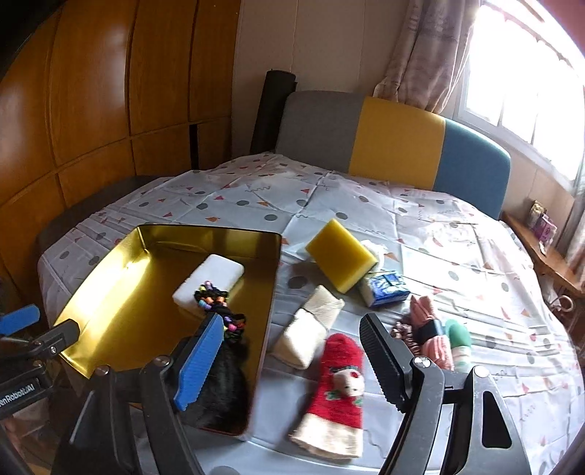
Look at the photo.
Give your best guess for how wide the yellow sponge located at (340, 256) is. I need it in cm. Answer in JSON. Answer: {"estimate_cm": 6.9}
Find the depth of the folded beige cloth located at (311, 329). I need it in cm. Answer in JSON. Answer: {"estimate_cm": 23.8}
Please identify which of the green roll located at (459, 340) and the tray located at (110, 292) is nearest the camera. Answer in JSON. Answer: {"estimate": "green roll"}
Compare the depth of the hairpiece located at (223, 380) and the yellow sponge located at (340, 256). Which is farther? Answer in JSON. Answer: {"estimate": "yellow sponge"}
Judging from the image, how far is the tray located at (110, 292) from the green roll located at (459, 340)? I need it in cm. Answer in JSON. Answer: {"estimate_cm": 52.3}
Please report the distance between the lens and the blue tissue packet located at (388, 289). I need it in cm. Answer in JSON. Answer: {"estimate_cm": 30.0}
